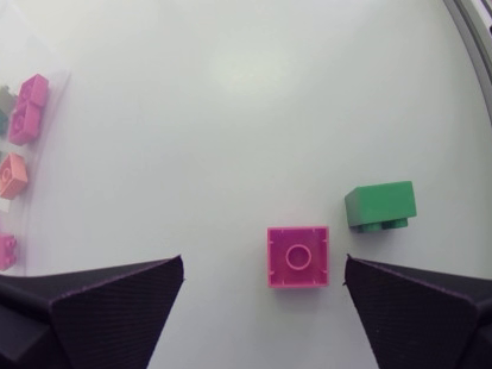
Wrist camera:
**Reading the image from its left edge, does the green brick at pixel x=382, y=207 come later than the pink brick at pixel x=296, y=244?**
yes

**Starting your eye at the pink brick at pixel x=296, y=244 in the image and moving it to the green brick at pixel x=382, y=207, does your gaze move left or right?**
right

